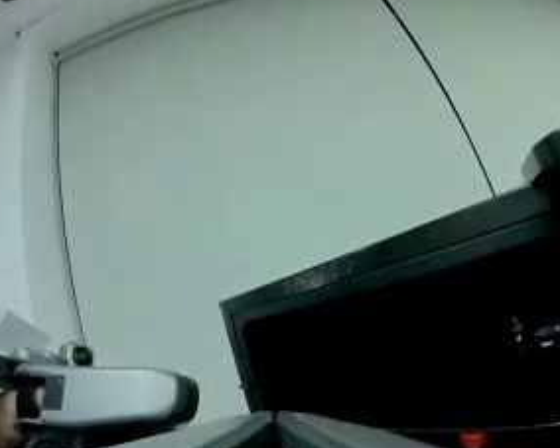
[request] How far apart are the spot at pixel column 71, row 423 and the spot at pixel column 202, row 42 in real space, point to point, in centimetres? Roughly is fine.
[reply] The distance is about 149 centimetres.
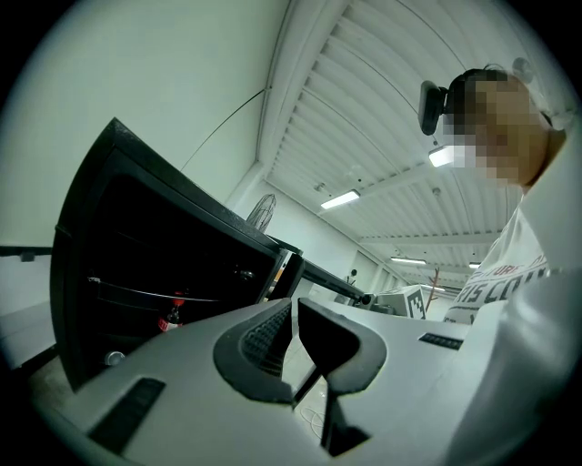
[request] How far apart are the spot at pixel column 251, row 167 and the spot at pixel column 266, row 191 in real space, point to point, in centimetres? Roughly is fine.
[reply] The distance is about 106 centimetres.
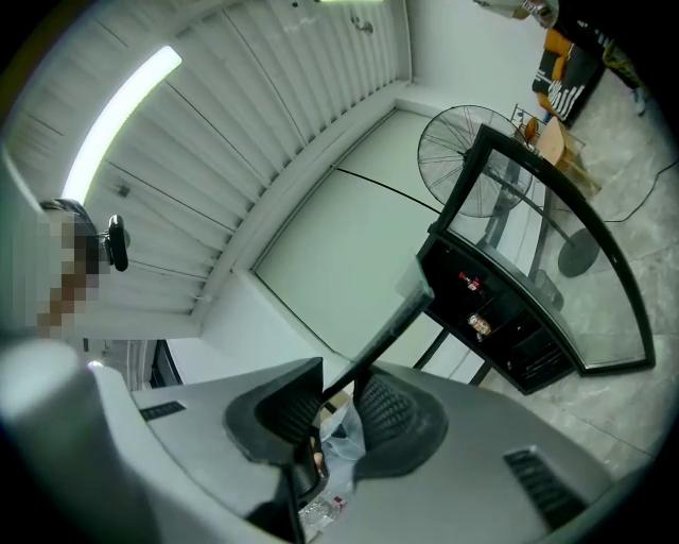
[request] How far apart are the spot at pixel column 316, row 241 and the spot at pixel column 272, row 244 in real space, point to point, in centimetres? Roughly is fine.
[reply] The distance is about 59 centimetres.
